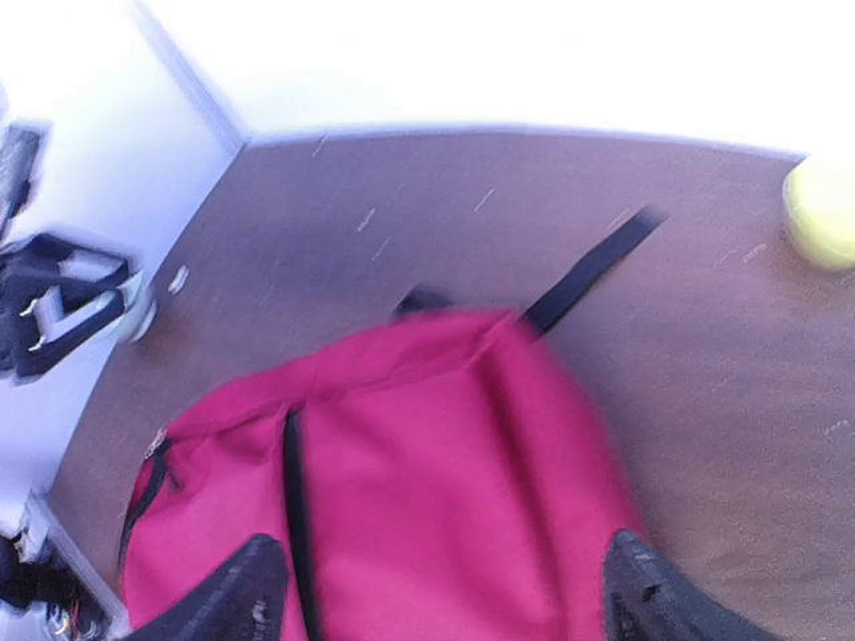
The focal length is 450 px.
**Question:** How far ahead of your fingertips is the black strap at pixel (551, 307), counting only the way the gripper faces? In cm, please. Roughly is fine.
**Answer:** Looks like 29 cm.

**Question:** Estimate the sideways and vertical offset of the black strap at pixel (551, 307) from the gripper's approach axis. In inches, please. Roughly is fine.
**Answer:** It's 4 in right and 2 in down in the gripper's frame.

